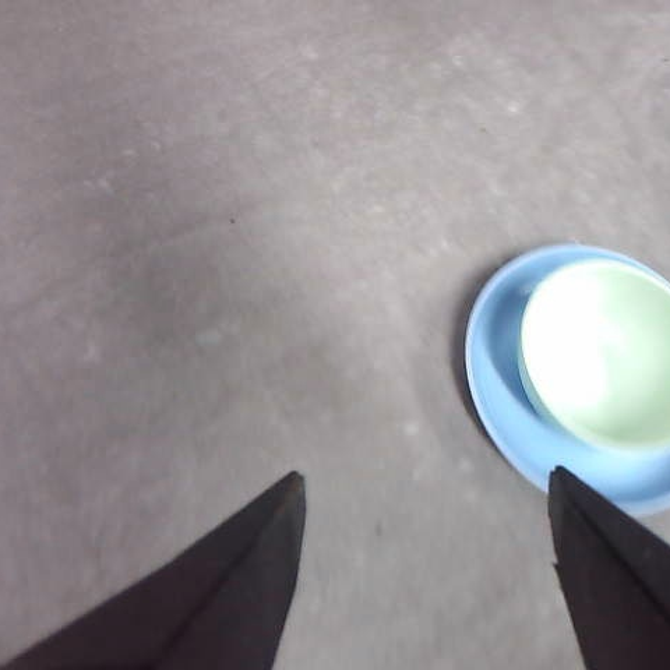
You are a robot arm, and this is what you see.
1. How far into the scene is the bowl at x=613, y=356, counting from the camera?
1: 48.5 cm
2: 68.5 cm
1: 48.5 cm
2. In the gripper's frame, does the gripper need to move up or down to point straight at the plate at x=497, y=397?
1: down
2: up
1: down
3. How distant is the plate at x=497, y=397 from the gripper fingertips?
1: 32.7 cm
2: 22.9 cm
1: 32.7 cm
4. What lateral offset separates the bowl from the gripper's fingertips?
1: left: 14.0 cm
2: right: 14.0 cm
2: right: 14.0 cm
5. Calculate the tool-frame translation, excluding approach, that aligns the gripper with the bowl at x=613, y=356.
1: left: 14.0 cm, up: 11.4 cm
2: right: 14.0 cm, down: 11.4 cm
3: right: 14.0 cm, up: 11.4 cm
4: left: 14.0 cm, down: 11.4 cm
2: right: 14.0 cm, down: 11.4 cm
